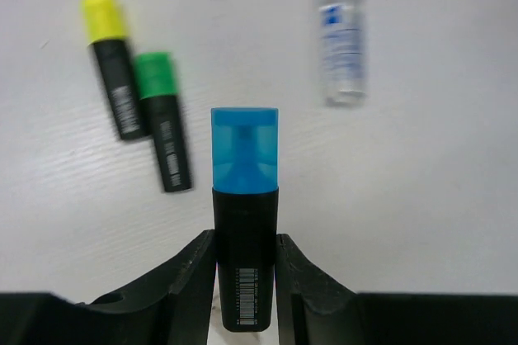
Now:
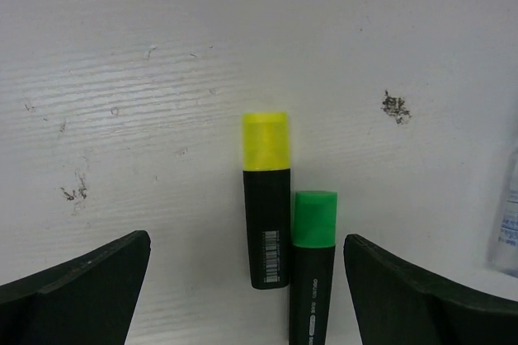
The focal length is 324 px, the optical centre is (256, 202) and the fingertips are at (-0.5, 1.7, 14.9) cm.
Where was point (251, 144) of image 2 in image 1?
[92, 21]
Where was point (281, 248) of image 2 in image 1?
[133, 102]
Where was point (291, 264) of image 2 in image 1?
[144, 115]
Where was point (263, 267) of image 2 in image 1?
[121, 120]
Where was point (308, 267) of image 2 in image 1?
[156, 112]
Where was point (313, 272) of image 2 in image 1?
[161, 116]
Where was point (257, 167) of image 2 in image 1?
[99, 38]
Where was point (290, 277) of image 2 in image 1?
[148, 126]
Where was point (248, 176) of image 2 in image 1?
[96, 48]
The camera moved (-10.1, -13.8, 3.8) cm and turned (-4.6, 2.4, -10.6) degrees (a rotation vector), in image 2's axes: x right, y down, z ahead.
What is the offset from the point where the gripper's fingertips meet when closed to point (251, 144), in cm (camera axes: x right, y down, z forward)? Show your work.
Match in image 1: (92, 21)
Lens distortion: small
With the camera's turn undone = (92, 21) rotated by (4.6, -2.4, 10.6) degrees = (107, -50)
Parallax in y = -50 - 144 = -194 px
Pixels from centre = -50 - 202 = -252 px
Depth = (focal length × move down - pixels from centre × move ahead) / parallax = (324 × (-13.8) - (-252) × 3.8) / (-194) = (-4471.2 - (-957.6)) / (-194) = -3513.6 / (-194) = 18.1 cm
Right of the camera = (x - centre x) × depth / focal length = (251 - 256) × 18.1 / 324 = -0.3 cm
Down from the camera = (y - centre y) × depth / focal length = (144 - 202) × 18.1 / 324 = -3.2 cm
From the fingertips = (right, down, depth) - fingertips = (-0.3, -3.2, 18.1) - (-0.5, 1.7, 14.9) = (0.2, -4.9, 3.2) cm
Between the fingers? no
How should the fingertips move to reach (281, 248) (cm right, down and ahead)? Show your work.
Match in image 1: (133, 102)
Lens distortion: small
With the camera's turn undone = (133, 102) rotated by (4.6, -2.4, 10.6) degrees = (137, 47)
Parallax in y = 47 - 248 = -201 px
Pixels from centre = 47 - 202 = -155 px
Depth = (focal length × move down - pixels from centre × move ahead) / parallax = (324 × (-13.8) - (-155) × 3.8) / (-201) = (-4471.2 - (-589)) / (-201) = -3882.2 / (-201) = 19.3 cm
Right of the camera = (x - centre x) × depth / focal length = (281 - 256) × 19.3 / 324 = 1.5 cm
Down from the camera = (y - centre y) × depth / focal length = (248 - 202) × 19.3 / 324 = 2.7 cm
From the fingertips = (right, down, depth) - fingertips = (1.5, 2.7, 19.3) - (-0.5, 1.7, 14.9) = (2.0, 1.0, 4.4) cm
Between the fingers? no
